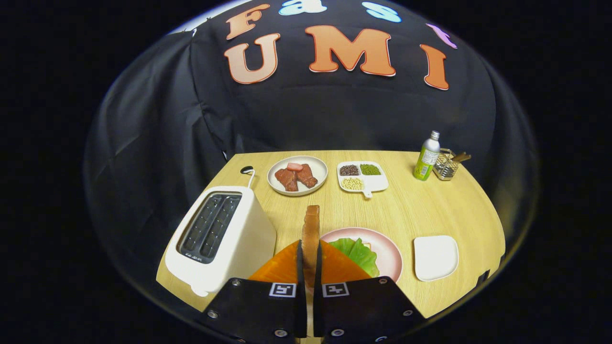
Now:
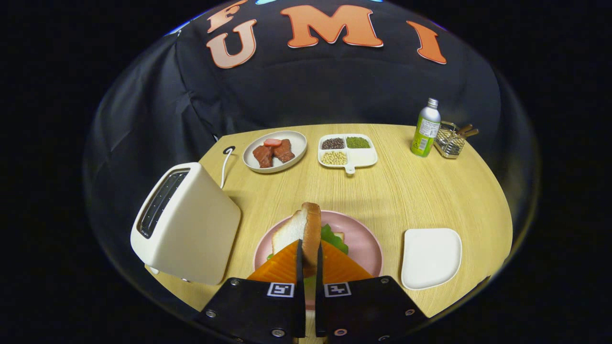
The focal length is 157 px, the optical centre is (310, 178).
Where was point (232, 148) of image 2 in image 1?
[251, 168]
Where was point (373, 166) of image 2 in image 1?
[384, 190]
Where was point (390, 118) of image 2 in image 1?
[393, 144]
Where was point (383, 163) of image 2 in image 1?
[392, 187]
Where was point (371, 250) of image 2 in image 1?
[393, 256]
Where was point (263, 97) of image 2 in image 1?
[278, 118]
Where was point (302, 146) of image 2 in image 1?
[323, 172]
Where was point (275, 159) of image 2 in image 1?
[299, 183]
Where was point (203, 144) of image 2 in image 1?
[213, 159]
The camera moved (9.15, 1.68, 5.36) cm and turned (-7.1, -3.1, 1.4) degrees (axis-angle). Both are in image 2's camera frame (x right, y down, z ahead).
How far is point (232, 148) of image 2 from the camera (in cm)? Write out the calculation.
Same point in image 1: (251, 168)
Lens distortion: too large to triangulate
Depth by eye ≈ 54.1 cm
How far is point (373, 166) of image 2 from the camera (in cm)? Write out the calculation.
Same point in image 1: (384, 190)
Lens distortion: too large to triangulate
Depth by eye ≈ 38.0 cm
